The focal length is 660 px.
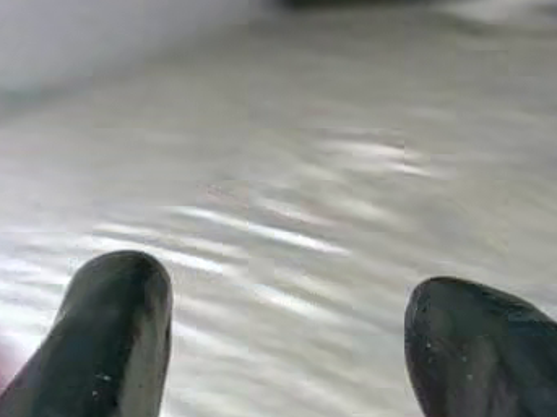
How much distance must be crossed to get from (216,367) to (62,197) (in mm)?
446

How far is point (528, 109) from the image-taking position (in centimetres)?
79.1

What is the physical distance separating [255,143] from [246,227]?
0.24 metres

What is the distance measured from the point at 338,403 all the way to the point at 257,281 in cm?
16.5

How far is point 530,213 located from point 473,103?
32.4 centimetres

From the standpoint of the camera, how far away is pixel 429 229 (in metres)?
0.55

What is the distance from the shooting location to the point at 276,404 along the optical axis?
1.279 ft

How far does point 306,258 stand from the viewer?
54.7cm

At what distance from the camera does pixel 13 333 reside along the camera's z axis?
520mm

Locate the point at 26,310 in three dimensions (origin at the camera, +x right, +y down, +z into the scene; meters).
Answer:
(-0.217, 0.088, 0.551)

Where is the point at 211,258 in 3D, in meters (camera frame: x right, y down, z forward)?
(-0.060, 0.045, 0.578)

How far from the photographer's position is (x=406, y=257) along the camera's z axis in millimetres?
520

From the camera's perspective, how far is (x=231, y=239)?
60.4 cm

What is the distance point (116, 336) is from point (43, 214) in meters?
0.74

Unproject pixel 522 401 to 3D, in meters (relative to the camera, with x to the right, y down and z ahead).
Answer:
(0.025, 0.020, 0.066)

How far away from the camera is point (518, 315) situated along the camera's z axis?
81mm

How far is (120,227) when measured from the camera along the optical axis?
686mm

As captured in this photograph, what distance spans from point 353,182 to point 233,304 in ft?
0.75

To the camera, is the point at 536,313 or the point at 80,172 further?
the point at 80,172
